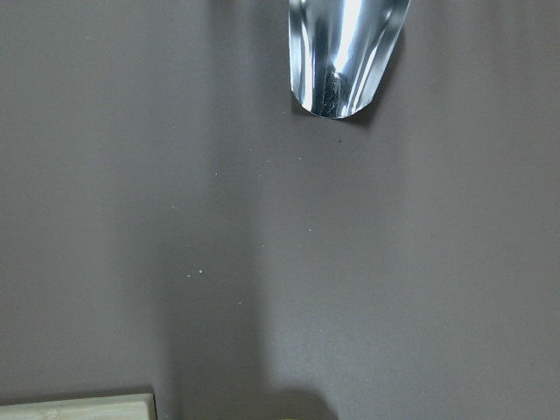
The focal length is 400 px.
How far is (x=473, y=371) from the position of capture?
345 millimetres

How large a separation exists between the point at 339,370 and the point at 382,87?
25.0cm

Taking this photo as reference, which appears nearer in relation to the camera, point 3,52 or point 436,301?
point 436,301

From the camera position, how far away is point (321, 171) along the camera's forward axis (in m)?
0.355

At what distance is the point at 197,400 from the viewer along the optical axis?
0.356 meters

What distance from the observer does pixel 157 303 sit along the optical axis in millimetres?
360

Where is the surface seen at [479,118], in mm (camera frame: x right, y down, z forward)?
(171, -78, 349)

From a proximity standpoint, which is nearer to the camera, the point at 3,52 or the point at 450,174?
the point at 450,174

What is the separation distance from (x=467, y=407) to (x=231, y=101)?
33.4 centimetres

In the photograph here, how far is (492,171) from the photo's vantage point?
0.347m

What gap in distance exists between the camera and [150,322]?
1.180ft

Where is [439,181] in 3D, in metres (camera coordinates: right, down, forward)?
(0.137, -0.023, 0.350)

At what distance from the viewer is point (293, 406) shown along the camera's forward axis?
0.352 meters

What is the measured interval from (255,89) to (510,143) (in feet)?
0.741

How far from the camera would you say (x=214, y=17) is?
1.190 ft

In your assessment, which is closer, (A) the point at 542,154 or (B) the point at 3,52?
(A) the point at 542,154

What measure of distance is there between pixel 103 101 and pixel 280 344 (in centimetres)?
26.9

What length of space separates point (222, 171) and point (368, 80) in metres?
0.148

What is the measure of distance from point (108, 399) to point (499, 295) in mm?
350

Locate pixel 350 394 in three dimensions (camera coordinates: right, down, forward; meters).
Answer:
(0.060, 0.160, 0.350)

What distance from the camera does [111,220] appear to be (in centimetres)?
36.4
